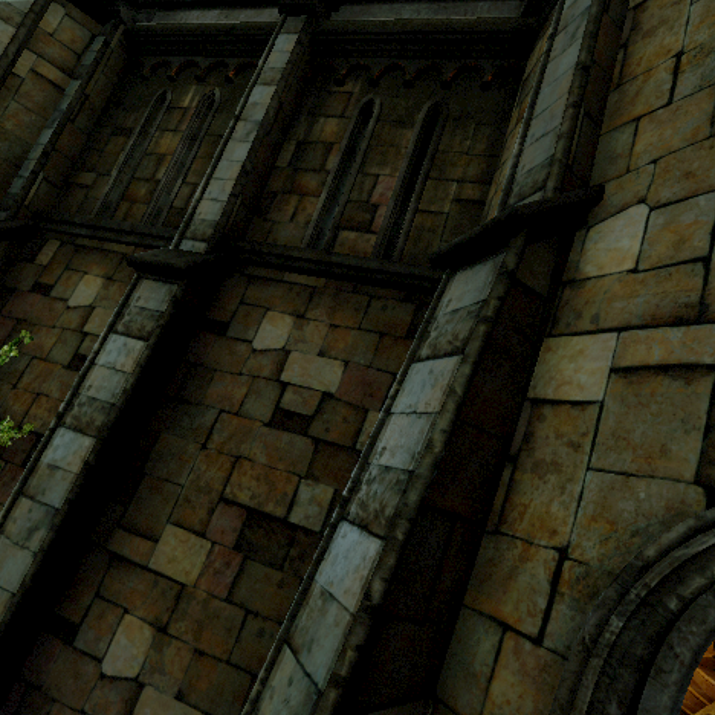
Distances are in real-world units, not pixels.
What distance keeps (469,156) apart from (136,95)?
5.91 metres

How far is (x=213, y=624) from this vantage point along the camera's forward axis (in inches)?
184

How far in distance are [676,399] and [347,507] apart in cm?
205

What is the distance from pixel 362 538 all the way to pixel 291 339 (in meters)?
3.32

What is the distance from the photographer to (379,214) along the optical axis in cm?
618

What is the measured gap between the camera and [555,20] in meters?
4.37

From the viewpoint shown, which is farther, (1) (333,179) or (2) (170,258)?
(1) (333,179)

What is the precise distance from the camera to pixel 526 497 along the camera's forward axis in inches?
107

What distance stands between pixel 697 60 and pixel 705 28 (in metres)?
0.28

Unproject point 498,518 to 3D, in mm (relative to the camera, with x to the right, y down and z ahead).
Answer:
(843, 955, 2797)

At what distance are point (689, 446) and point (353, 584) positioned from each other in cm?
185

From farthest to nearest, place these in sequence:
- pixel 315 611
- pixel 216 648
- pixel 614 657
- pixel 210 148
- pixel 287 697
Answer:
pixel 210 148, pixel 216 648, pixel 315 611, pixel 287 697, pixel 614 657

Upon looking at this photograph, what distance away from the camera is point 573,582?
7.39 feet

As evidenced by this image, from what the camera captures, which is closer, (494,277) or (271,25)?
(494,277)

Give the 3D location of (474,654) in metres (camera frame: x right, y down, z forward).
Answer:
(0.63, 1.59, 2.51)

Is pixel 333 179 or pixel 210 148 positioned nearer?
pixel 333 179

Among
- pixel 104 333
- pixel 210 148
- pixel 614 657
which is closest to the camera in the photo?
pixel 614 657

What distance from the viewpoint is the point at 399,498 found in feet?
8.88

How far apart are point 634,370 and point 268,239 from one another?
16.9 ft

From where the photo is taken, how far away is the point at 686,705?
6.74 m

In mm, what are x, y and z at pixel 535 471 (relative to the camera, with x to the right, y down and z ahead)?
(1045, 665, 2744)

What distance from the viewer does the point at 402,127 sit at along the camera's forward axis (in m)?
6.55

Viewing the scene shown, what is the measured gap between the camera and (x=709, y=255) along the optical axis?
97.8 inches
